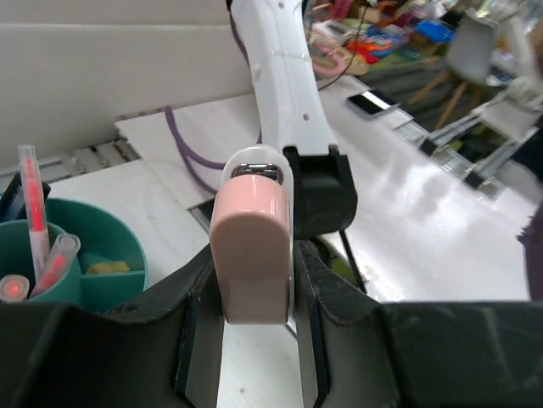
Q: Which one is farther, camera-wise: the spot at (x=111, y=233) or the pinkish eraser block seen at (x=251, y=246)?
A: The spot at (x=111, y=233).
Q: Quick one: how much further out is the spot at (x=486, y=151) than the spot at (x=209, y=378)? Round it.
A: 0.63 metres.
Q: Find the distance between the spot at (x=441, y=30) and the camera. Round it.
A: 4.01 metres.
